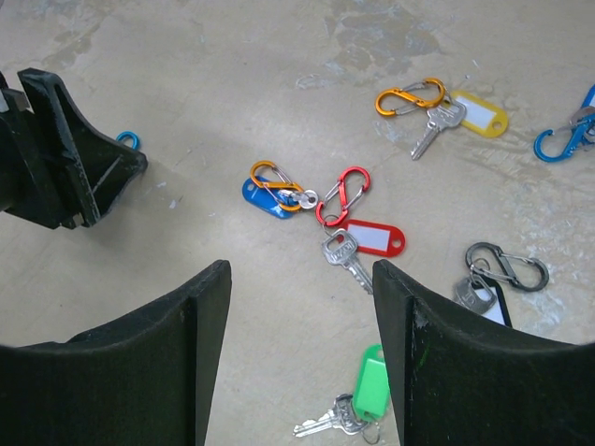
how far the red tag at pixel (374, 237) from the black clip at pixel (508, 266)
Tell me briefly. ~3.5 inches
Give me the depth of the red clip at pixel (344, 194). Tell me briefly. It's 10.6 inches away.
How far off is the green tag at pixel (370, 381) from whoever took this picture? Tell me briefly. It's 9.4 inches away.
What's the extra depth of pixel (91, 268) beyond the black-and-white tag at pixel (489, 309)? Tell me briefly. By about 3.0 inches.
